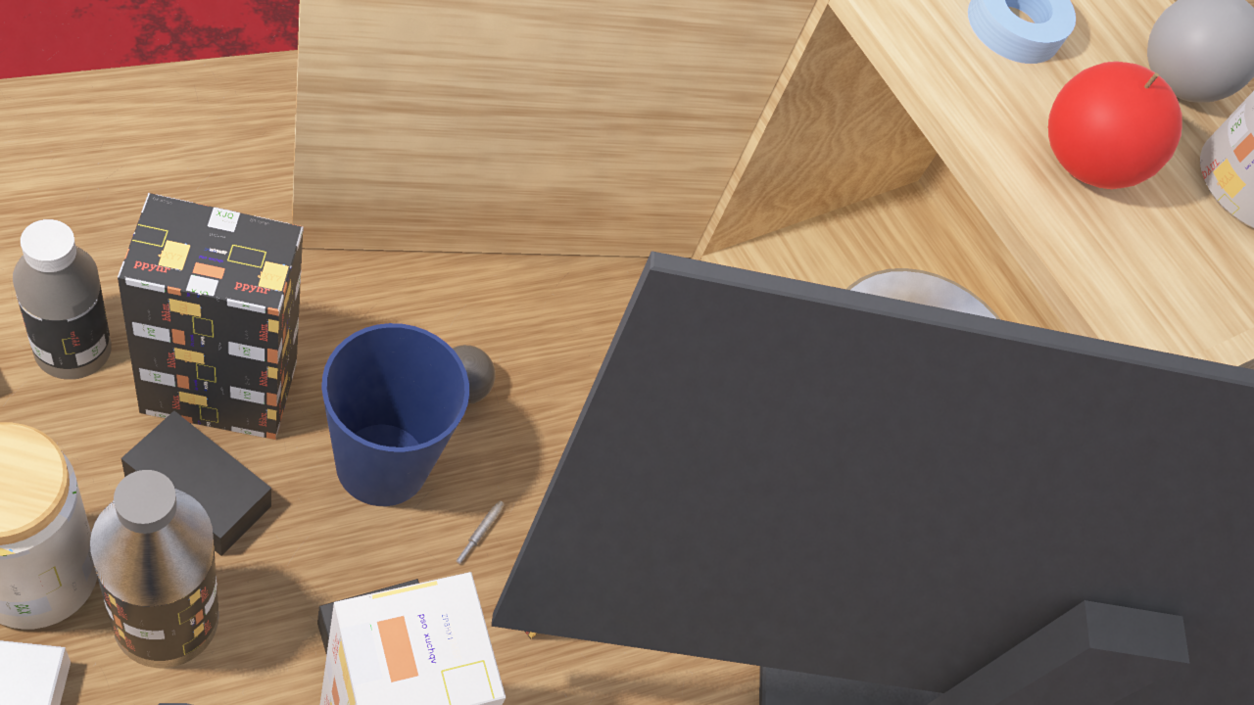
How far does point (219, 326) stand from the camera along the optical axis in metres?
0.805

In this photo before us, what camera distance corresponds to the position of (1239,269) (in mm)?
779

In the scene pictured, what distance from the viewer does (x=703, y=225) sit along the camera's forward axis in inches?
41.17

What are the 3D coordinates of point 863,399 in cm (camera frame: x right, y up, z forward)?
(9.3, -1.8, 53.0)

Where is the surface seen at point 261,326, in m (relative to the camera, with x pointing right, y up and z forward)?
(-0.217, 0.015, 0.800)

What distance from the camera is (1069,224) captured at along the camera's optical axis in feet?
2.513

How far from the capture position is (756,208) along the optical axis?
1.044 meters

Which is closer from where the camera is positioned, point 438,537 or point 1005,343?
point 1005,343

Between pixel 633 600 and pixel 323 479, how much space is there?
28.7 centimetres

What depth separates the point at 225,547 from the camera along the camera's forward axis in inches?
34.39

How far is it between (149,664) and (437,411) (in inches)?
9.37

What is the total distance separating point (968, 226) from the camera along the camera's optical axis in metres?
1.130

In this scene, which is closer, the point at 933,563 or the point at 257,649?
the point at 933,563

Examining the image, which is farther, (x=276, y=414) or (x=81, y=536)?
(x=276, y=414)

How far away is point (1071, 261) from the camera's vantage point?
752 mm

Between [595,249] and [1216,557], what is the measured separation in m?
0.549

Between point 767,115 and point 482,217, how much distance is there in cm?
22.5
